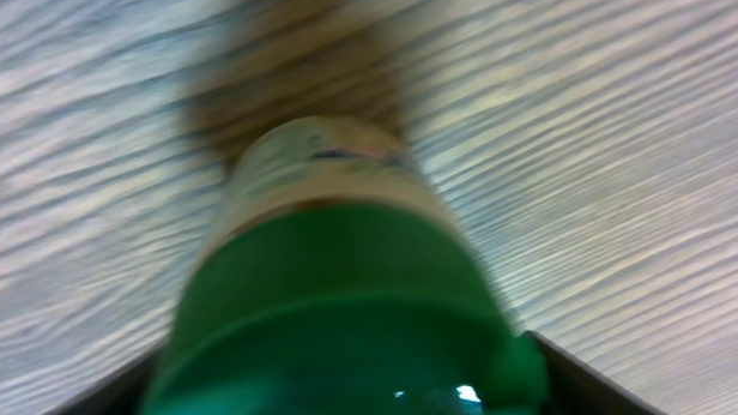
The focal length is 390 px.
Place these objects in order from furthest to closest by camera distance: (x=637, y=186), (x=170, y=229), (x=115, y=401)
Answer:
(x=637, y=186)
(x=170, y=229)
(x=115, y=401)

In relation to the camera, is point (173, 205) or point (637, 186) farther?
point (637, 186)

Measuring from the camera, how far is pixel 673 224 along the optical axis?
0.551 ft

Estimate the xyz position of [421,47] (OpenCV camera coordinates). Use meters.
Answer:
(0.016, -0.049, 0.117)

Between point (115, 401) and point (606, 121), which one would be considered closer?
point (115, 401)

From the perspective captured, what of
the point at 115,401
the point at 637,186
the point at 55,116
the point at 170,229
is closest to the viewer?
the point at 115,401

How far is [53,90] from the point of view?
108 mm

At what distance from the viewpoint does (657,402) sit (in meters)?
0.234

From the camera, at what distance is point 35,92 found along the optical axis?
0.108 metres

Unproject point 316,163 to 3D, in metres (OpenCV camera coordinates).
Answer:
(-0.012, -0.010, 0.090)

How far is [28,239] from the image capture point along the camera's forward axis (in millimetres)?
127

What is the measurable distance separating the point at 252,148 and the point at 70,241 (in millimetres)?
71

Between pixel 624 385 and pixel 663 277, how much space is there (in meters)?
0.079

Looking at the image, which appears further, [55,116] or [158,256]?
[158,256]

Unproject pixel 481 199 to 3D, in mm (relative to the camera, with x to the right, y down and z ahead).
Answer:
(42, -3, 147)

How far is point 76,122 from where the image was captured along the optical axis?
11.3 centimetres

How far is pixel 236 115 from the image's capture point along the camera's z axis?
11.9cm

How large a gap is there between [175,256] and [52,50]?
0.071 metres

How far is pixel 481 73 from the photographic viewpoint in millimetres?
124

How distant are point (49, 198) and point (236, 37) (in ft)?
0.259

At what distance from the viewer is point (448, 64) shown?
0.121 m

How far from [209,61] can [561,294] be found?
17.1cm

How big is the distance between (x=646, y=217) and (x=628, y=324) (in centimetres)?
6.5
